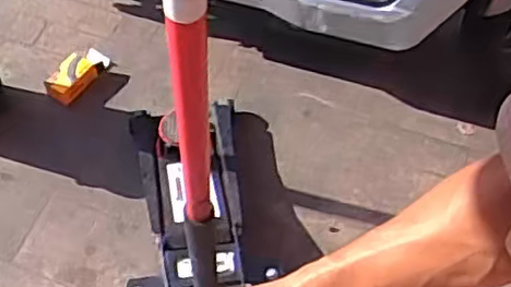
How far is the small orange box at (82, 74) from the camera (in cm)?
180.7
